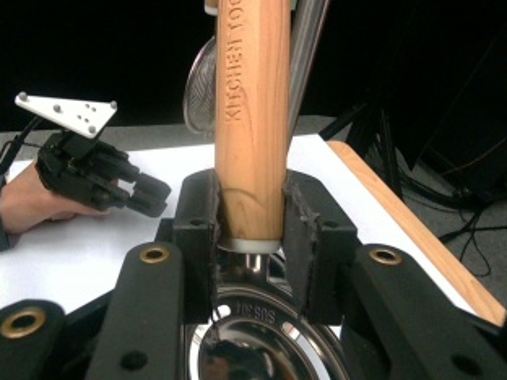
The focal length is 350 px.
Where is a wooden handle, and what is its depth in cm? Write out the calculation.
Position in the image: (254, 23)
Endpoints: (217, 114), (287, 115)
Span in the image = √((287 − 217)² + (115 − 114)²) = 70 px
Physical span ≈ 2.1 cm
Depth = focal length × physical span ÷ span in the image = 350 × 2.1 ÷ 70 = 10.5 cm
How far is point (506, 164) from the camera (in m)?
1.285
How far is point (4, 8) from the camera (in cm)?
104.8
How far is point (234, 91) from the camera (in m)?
0.102
